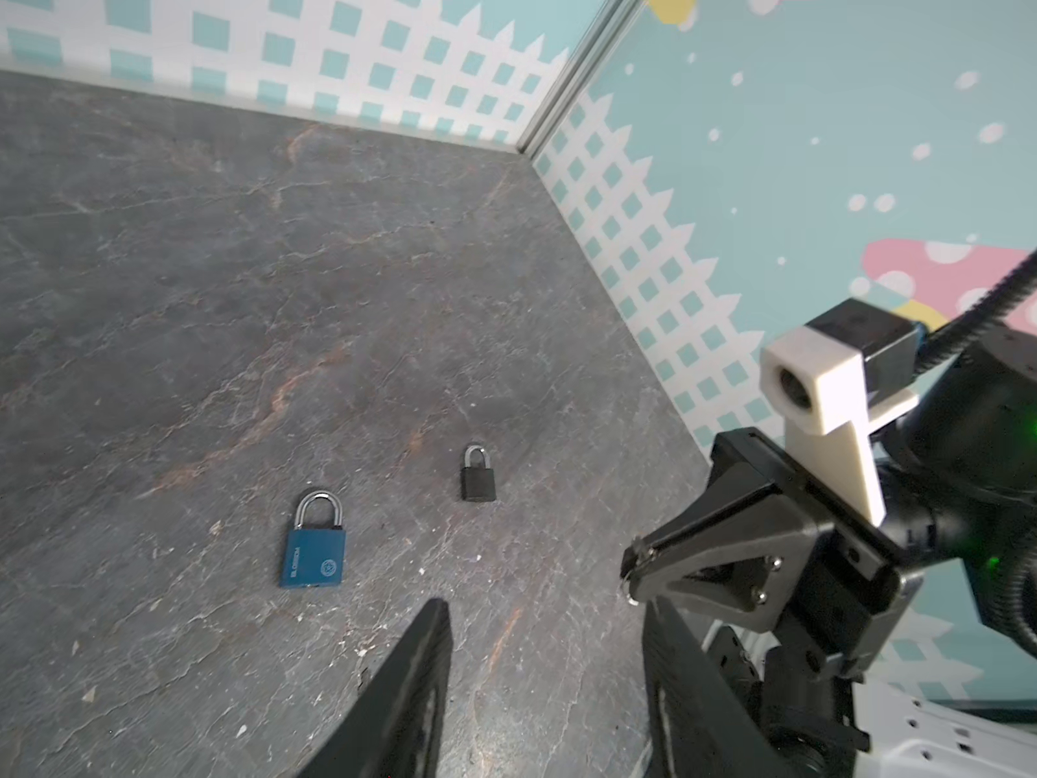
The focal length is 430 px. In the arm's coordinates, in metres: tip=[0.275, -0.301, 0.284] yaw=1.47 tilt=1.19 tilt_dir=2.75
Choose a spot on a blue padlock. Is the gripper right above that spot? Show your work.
Blue padlock: at (313, 546)
Going straight down, the gripper lands at: (289, 688)
Error right in the picture ≈ -0.010 m, after correcting for the viewing angle (in raw pixels, the point is right of the landing spot)
Error up in the picture ≈ 0.075 m
Picture right, in the arm's axes = (cos(yaw), sin(yaw)) = (cos(1.47), sin(1.47)) = (0.101, 0.995)
Picture up, in the arm's axes = (-sin(yaw), cos(yaw)) = (-0.995, 0.101)
Move = error right · picture right + error up · picture up = -0.010 · (0.101, 0.995) + 0.075 · (-0.995, 0.101) = (-0.076, -0.002) m
Target = tip + move = (0.275, -0.301) + (-0.076, -0.002) = (0.199, -0.303) m
Length of the move = √((-0.076)² + (-0.002)²) = 0.076 m
Lined up (within 0.02 m)? 0.076 ≥ 0.02, so no
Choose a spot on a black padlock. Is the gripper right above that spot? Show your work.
Black padlock: at (477, 474)
Going straight down, the gripper lands at: (289, 688)
Error right in the picture ≈ 0.115 m
Error up in the picture ≈ 0.159 m
Picture right, in the arm's axes = (cos(yaw), sin(yaw)) = (cos(1.47), sin(1.47)) = (0.101, 0.995)
Picture up, in the arm's axes = (-sin(yaw), cos(yaw)) = (-0.995, 0.101)
Move = error right · picture right + error up · picture up = 0.115 · (0.101, 0.995) + 0.159 · (-0.995, 0.101) = (-0.147, 0.130) m
Target = tip + move = (0.275, -0.301) + (-0.147, 0.130) = (0.128, -0.171) m
Length of the move = √((-0.147)² + 0.130²) = 0.196 m
Lined up (within 0.02 m)? 0.196 ≥ 0.02, so no
